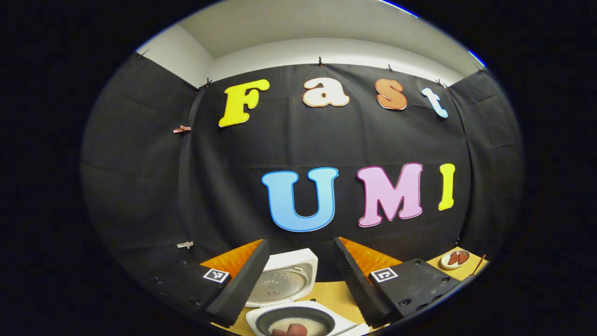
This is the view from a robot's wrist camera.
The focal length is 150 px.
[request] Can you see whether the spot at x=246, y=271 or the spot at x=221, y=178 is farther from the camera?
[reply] the spot at x=221, y=178
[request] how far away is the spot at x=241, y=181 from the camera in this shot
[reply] 66.4 cm
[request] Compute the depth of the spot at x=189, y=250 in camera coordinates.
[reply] 55.1 cm
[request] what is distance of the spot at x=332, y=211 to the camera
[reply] 60.4 cm
